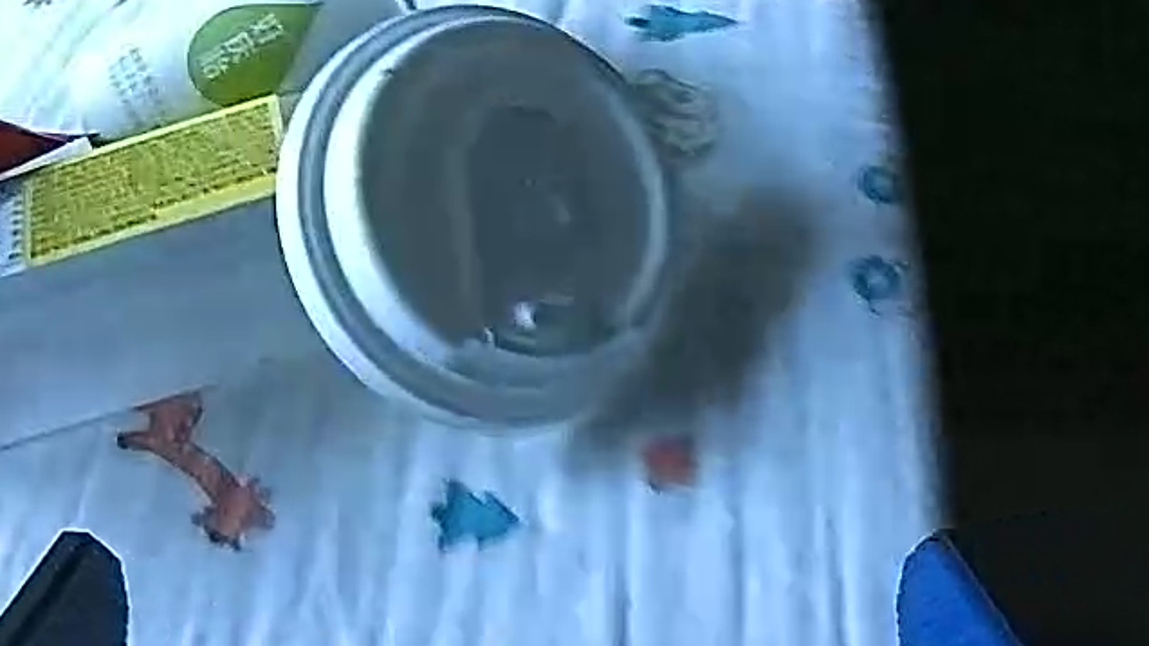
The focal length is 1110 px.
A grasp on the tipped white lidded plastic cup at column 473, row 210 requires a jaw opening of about 8.4 cm.
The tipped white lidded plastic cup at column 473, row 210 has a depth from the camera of 21.8 cm.
